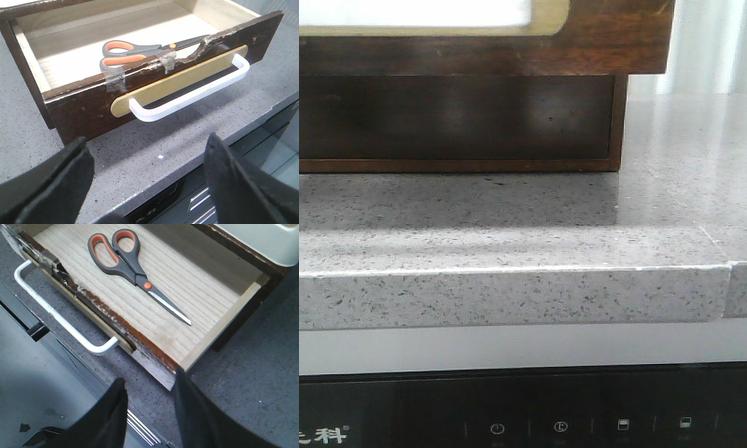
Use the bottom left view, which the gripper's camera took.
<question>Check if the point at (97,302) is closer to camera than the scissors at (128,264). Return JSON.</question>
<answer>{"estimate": true}</answer>
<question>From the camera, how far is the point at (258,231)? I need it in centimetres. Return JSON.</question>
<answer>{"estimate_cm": 22.4}</answer>
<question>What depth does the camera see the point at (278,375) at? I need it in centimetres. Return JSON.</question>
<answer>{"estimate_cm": 39.9}</answer>
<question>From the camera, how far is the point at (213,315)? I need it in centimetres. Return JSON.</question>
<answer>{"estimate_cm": 30.3}</answer>
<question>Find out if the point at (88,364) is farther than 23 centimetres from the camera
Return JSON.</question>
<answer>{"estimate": true}</answer>
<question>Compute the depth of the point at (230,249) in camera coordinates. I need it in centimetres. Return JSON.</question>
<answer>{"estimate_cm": 25.3}</answer>
